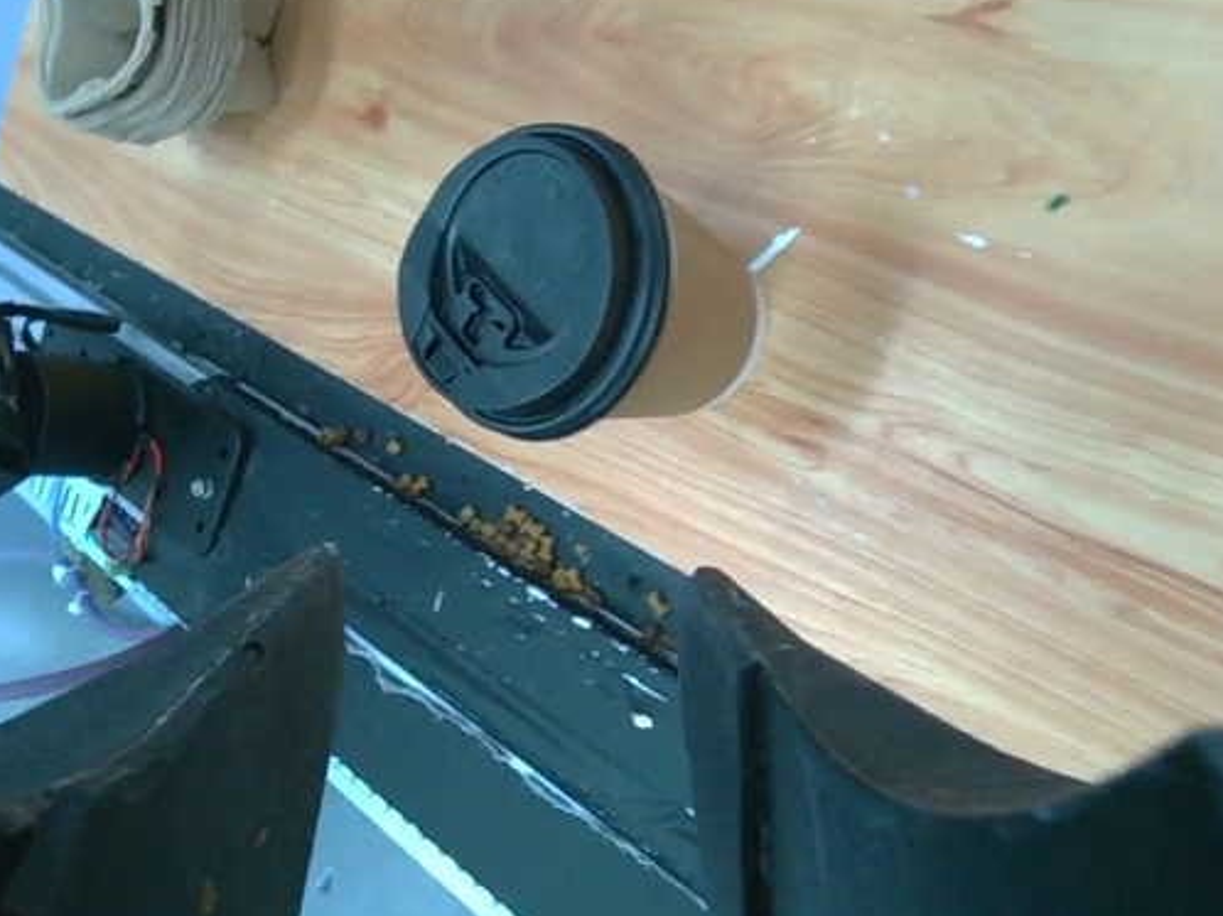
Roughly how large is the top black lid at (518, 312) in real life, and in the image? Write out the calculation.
Physical span ≈ 8.4 cm
Edges: (457, 404), (626, 151)
Span in the image = √((626 − 457)² + (404 − 151)²) = 304 px
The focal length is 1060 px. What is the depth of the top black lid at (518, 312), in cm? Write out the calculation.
Distance = focal length × physical span ÷ span in the image = 1060 × 8.4 ÷ 304 = 29.3 cm
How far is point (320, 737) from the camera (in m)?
0.141
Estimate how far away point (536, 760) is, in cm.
40.7
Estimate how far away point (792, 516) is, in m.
0.352
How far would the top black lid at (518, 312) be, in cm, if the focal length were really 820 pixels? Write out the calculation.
Distance = focal length × physical span ÷ span in the image = 820 × 8.4 ÷ 304 = 22.7 cm
